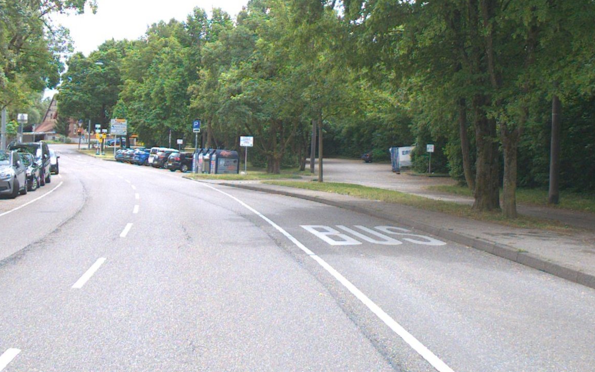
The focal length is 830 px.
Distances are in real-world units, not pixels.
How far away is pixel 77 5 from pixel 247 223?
73.7 feet

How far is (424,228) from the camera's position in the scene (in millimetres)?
17992

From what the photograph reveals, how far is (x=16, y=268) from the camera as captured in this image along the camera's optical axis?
1123 cm

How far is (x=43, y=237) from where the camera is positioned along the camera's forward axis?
15.3 metres

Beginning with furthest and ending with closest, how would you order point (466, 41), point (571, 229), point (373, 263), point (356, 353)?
point (466, 41) > point (571, 229) > point (373, 263) > point (356, 353)

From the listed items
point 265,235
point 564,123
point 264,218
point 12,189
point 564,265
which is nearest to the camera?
point 564,265

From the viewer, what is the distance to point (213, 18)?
71923 mm

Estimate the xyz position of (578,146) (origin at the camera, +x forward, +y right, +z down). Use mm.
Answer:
(32076, 10571, -1441)

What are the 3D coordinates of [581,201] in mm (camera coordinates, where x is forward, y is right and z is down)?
(28738, 9554, 498)

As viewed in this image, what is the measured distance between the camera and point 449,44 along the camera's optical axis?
22.5m

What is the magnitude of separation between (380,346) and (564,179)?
29.2 metres

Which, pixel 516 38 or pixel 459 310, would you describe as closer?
pixel 459 310

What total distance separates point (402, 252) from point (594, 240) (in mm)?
3921

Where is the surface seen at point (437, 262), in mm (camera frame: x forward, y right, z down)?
(12440, 2053, 1064)

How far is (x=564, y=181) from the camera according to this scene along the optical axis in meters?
34.4

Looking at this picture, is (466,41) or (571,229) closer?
(571,229)

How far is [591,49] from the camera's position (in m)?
18.0

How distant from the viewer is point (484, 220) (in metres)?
19.3

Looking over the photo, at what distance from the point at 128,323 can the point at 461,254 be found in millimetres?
7306

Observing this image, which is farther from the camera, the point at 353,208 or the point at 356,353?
the point at 353,208

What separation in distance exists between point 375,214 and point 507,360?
15352mm

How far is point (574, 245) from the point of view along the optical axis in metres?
14.0

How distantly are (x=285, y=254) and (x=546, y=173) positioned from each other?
78.1 feet
